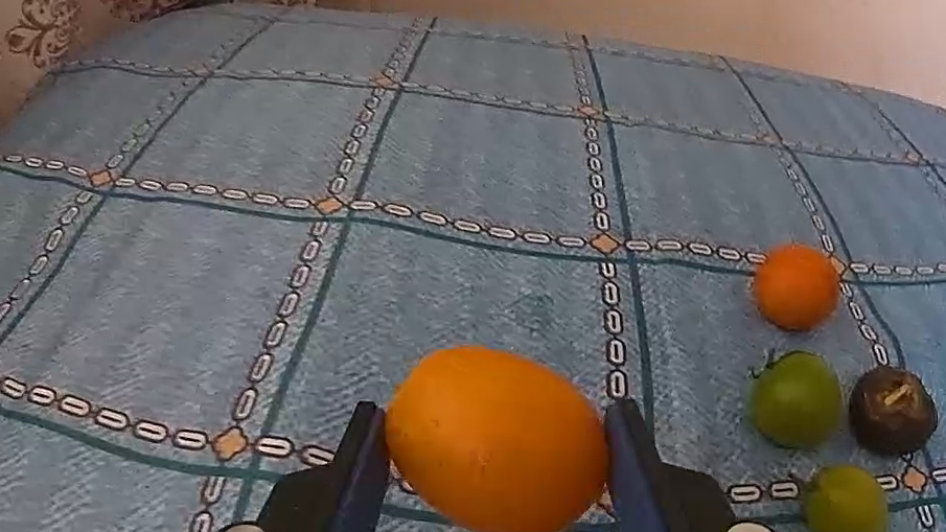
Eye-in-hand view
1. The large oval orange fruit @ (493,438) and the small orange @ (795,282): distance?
0.193 metres.
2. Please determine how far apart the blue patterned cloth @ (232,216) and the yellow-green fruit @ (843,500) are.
0.270 metres.
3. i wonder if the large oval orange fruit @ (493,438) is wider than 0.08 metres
No.
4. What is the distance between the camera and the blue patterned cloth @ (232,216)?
0.274 metres.
